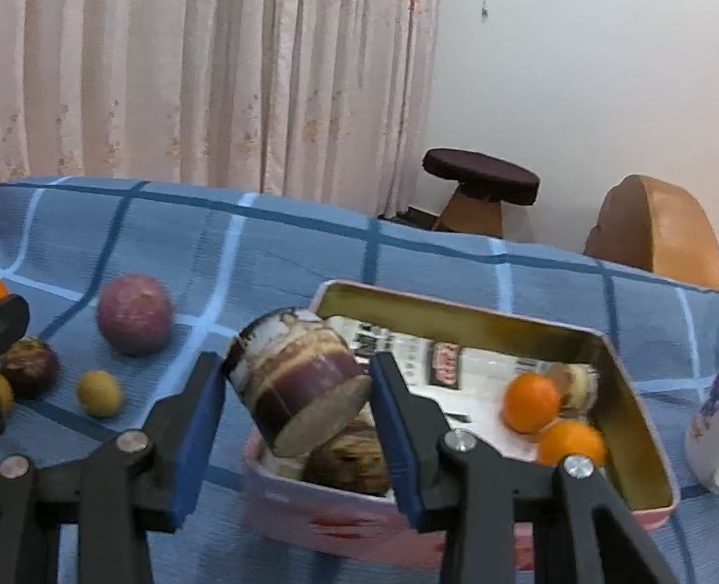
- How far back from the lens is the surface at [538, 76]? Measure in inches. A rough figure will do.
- 78 in
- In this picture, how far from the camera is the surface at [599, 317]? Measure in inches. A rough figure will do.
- 12 in
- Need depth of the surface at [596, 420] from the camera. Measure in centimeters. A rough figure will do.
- 23 cm
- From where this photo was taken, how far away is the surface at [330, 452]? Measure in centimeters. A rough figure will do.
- 17 cm
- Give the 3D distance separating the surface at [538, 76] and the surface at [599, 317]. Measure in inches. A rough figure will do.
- 89 in
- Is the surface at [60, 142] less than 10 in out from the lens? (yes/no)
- no
